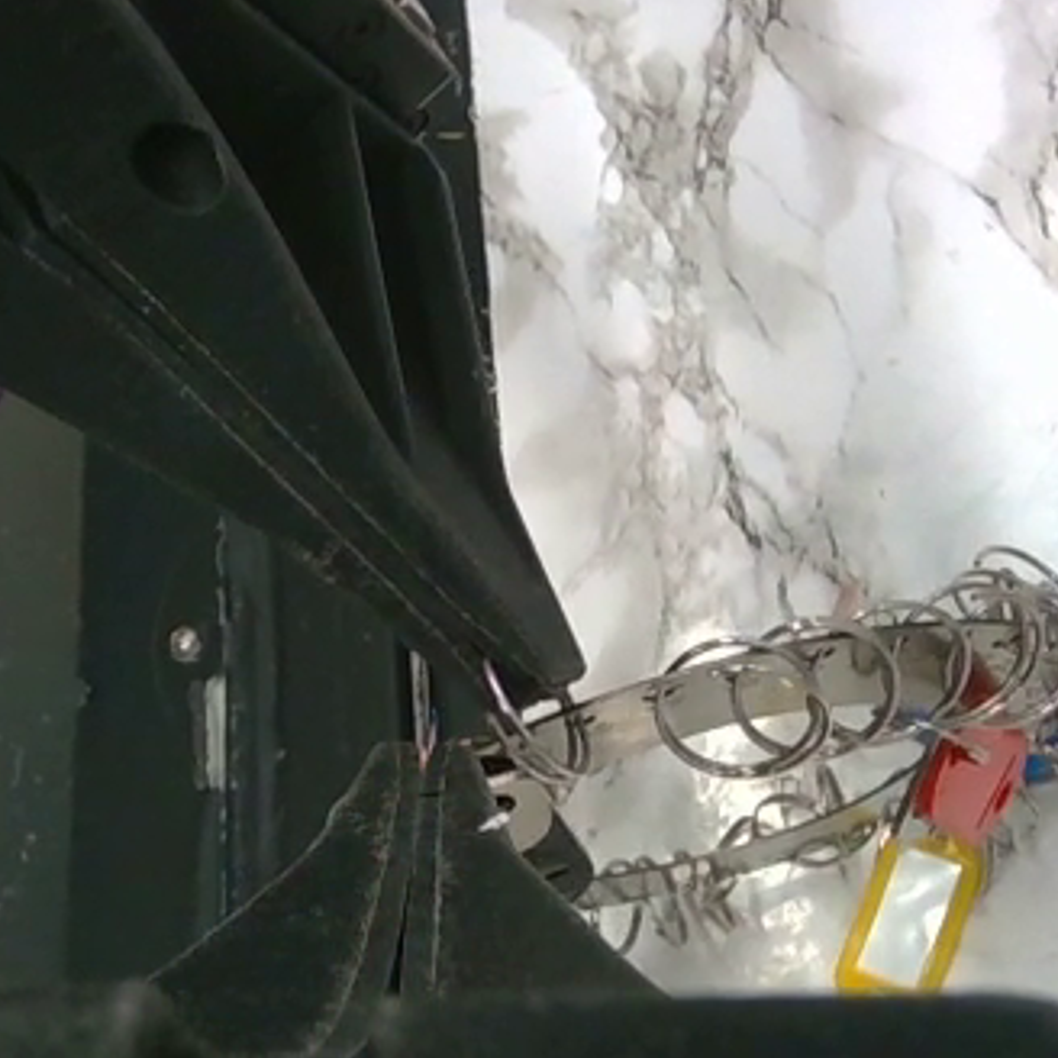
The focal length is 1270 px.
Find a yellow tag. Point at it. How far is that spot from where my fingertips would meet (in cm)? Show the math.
Where the fingertips would meet: at (427, 774), depth ≈ 14.9 cm
Yellow tag: at (911, 914), depth ≈ 28.6 cm
Forward = object depth - fingertip depth = 28.6 - 14.9 = 13.7 cm
Right of the fingertips ≈ 10.4 cm
Down from the fingertips ≈ 5.0 cm
Distance = √(forward² + right² + down²) = √(13.7² + 10.4² + 5.0²) = 17.9 cm
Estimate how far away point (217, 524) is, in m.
0.42
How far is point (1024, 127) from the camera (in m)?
0.33
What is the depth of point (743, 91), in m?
0.37
